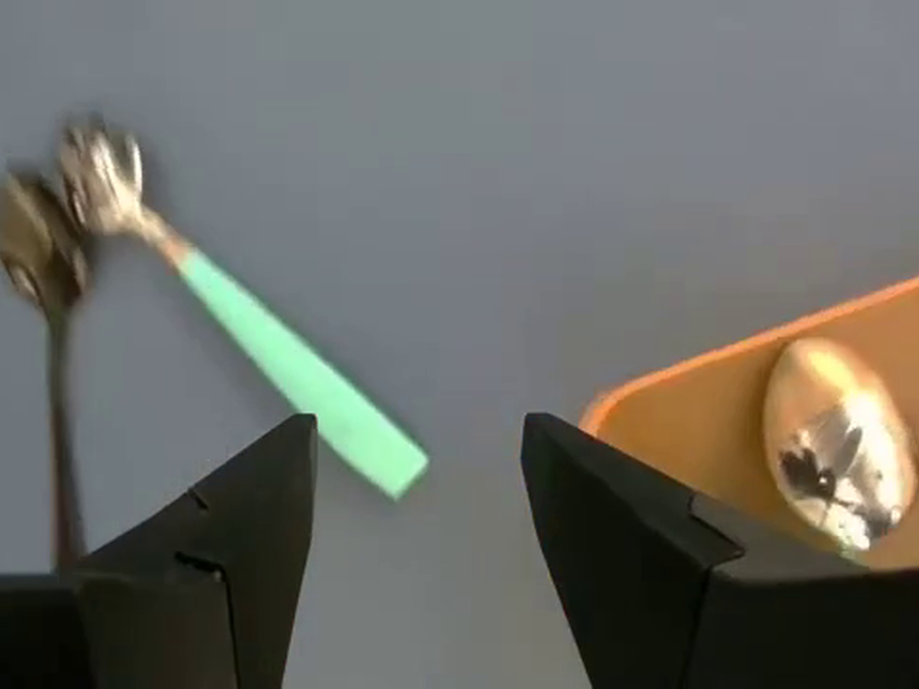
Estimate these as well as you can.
[request] Which way, left or right, should the teal handle located at <293, 383> be dragged across the image to reach the orange tray located at <726, 383>?
(A) left
(B) right
[reply] B
[request] Does a 5.5 cm forward stroke of the gripper carry the fingertips past the teal handle located at <293, 383>?
(A) Yes
(B) No
[reply] B
[request] Picture the gripper moving 4 cm forward the way it points: would its fingertips end up past the orange tray located at <726, 383>?
(A) Yes
(B) No
[reply] B
